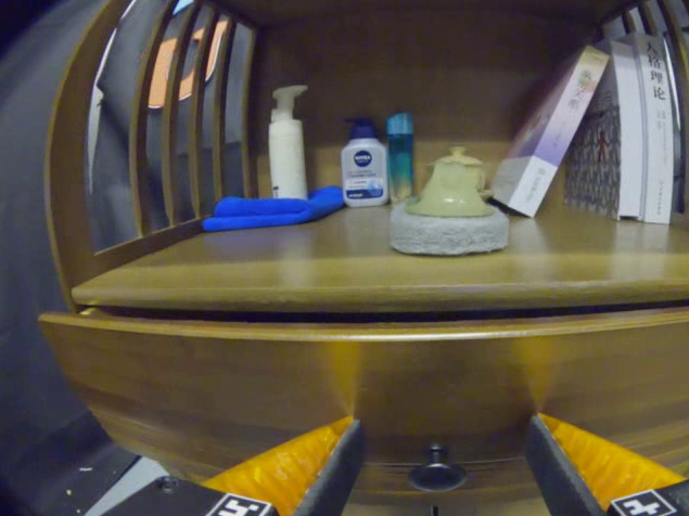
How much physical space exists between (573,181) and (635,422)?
0.39m

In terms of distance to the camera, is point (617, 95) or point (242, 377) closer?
point (242, 377)

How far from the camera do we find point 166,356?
15.1 cm

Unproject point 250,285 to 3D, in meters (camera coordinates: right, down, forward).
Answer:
(-0.049, 0.015, 0.173)

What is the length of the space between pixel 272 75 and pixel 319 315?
49.5cm

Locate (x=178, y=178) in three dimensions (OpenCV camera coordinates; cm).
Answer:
(-19.6, -10.4, 35.6)

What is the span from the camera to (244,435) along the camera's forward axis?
155 millimetres

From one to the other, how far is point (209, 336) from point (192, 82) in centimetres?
37.5

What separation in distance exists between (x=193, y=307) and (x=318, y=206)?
0.798 ft

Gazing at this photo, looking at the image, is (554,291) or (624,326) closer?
(624,326)

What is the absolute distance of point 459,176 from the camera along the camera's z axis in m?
0.20

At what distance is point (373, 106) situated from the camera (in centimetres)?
45.7

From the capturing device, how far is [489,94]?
1.341 ft

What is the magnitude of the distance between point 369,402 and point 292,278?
82mm

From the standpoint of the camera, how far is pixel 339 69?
451 mm

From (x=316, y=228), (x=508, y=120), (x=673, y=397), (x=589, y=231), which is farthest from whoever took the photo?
(x=508, y=120)

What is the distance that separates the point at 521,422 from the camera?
0.12 meters

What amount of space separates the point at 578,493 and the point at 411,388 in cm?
7.8

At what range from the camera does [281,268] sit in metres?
0.20

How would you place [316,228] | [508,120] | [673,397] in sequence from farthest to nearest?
[508,120] > [316,228] > [673,397]

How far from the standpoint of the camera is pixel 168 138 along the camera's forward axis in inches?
12.73

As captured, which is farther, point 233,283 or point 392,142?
point 392,142

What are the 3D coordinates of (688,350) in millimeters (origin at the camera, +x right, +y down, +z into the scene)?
(148, 46, 92)
